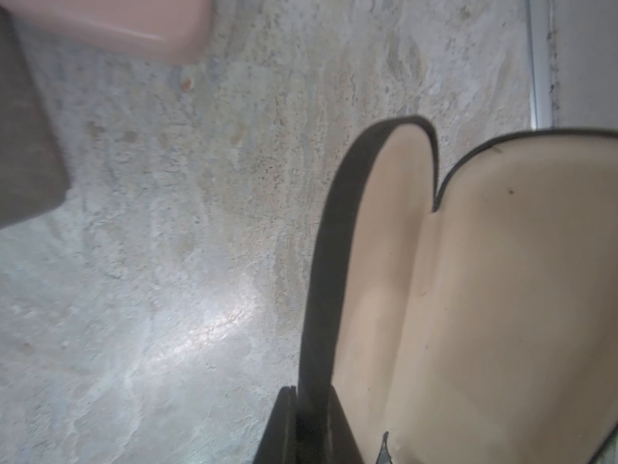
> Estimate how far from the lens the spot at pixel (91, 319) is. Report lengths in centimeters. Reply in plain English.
It's roughly 13.7 centimetres from the lens.
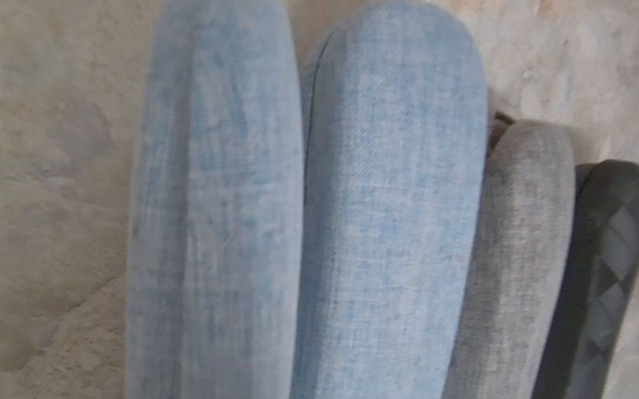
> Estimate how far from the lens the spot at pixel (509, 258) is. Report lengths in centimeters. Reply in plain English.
It's roughly 14.7 centimetres from the lens.
